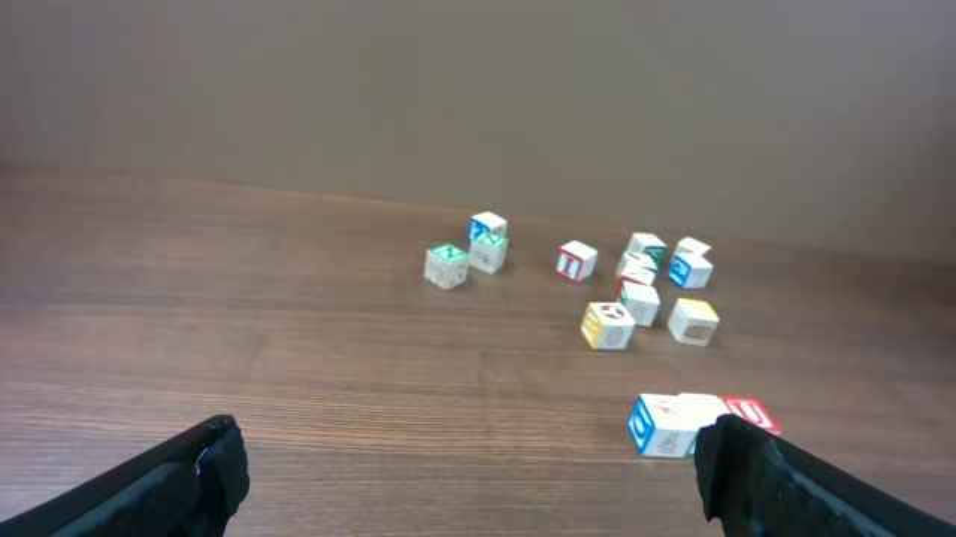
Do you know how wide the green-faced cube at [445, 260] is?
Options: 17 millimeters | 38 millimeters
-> 38 millimeters
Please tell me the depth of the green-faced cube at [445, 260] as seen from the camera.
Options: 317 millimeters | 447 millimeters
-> 447 millimeters
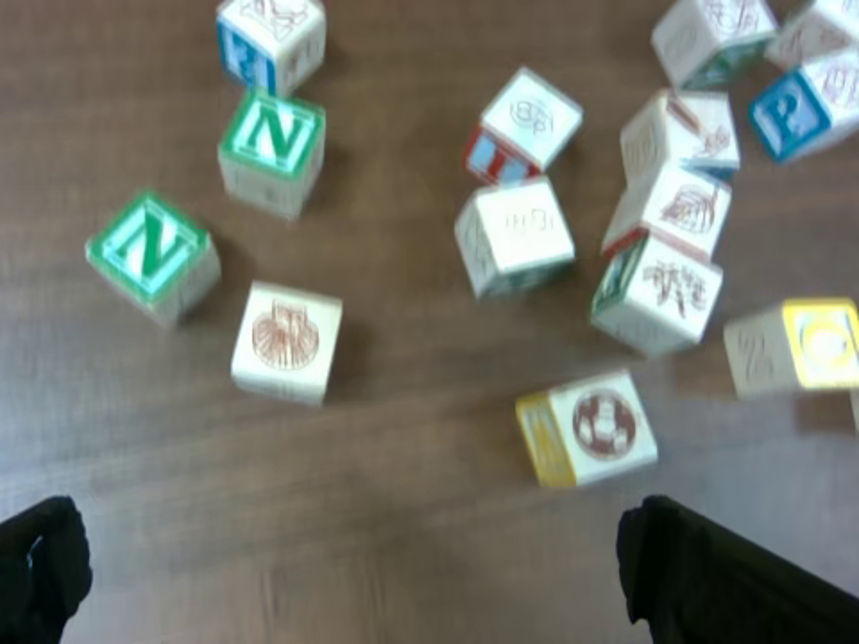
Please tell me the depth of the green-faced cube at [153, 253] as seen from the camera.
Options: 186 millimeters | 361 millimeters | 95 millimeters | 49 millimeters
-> 186 millimeters
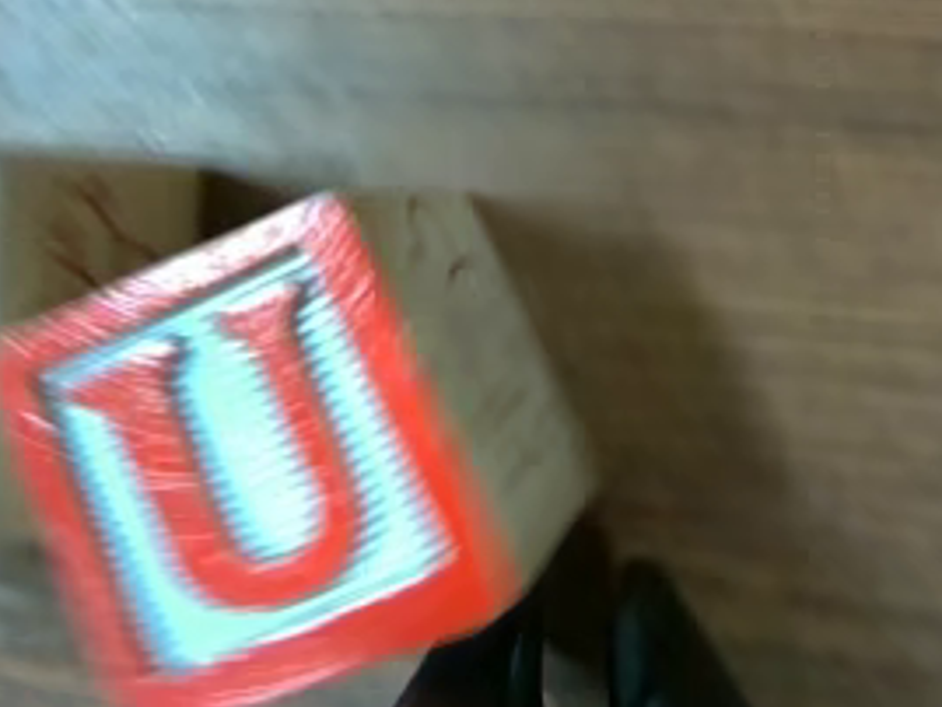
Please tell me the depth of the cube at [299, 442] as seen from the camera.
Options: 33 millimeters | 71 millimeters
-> 71 millimeters
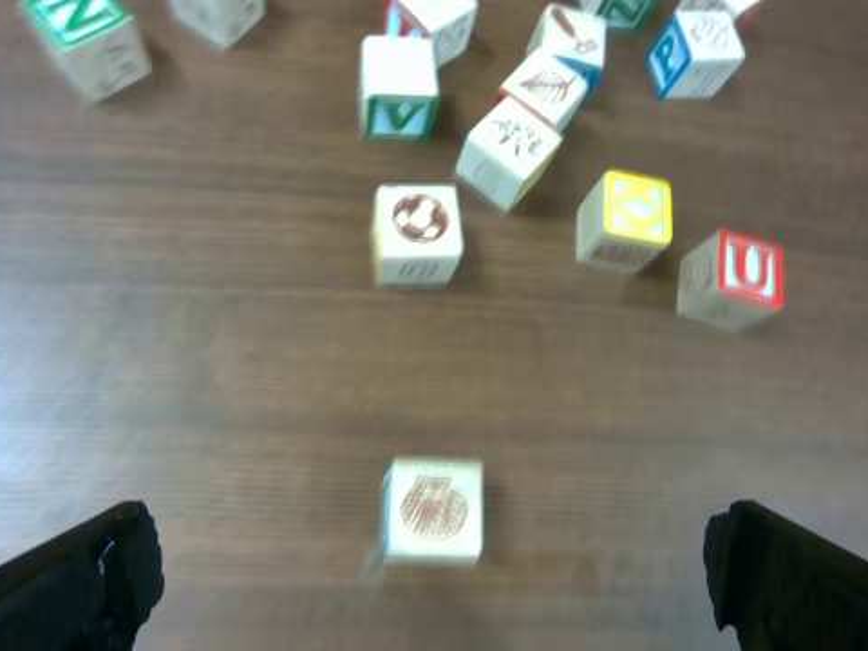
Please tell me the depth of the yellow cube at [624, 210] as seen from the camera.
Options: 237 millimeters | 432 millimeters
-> 237 millimeters
